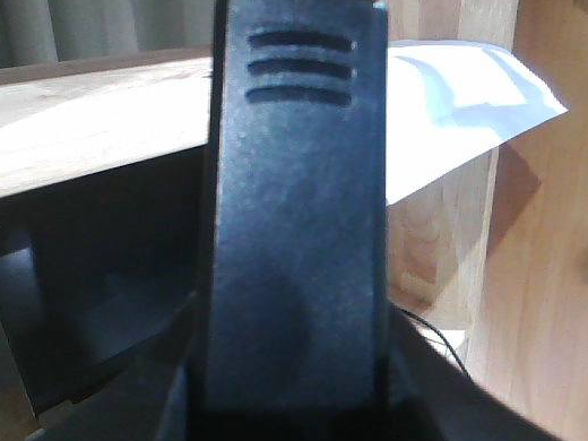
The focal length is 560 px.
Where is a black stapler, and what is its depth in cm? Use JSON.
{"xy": [294, 167], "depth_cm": 9.1}
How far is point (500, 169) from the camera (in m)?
0.70
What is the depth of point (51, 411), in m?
0.59
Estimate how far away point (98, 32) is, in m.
0.68
